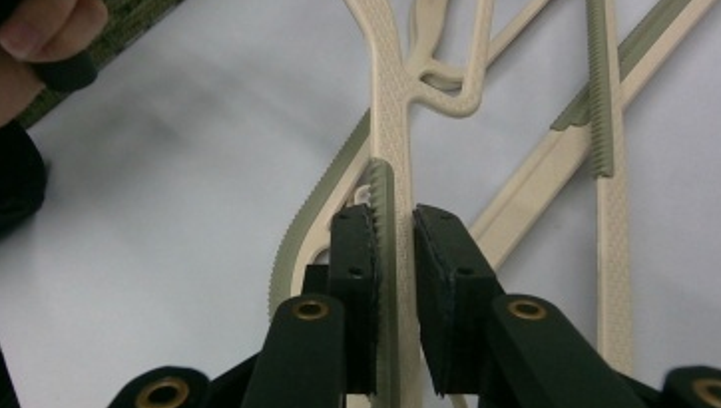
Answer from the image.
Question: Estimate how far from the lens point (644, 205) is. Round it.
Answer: Roughly 15 centimeters.

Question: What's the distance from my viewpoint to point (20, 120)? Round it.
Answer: 27 centimeters, roughly.

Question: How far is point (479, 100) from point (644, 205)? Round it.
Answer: I get 7 centimeters.

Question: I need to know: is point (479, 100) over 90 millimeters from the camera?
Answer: yes

